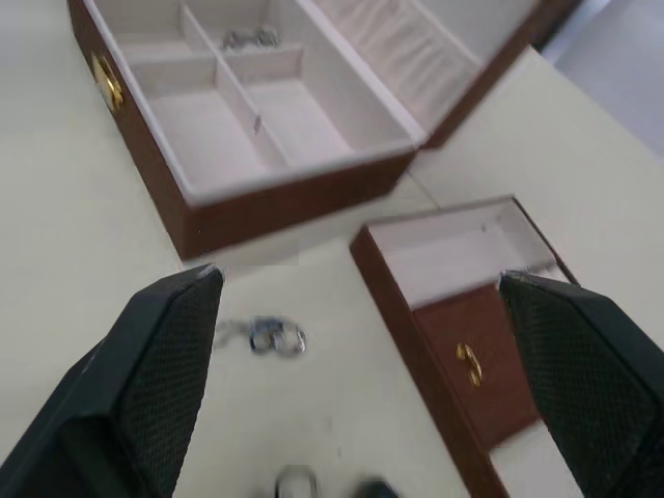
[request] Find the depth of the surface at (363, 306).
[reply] Roughly 25.6 centimetres.
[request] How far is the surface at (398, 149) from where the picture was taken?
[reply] Looks like 28.7 centimetres.
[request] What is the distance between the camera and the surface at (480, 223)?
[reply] Estimated at 32.3 centimetres.
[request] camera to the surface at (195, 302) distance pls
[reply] The camera is 8.4 centimetres from the surface at (195, 302).
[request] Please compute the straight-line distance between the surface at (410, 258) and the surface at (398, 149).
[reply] The distance is about 7.7 centimetres.
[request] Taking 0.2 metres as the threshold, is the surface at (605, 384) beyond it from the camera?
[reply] No.
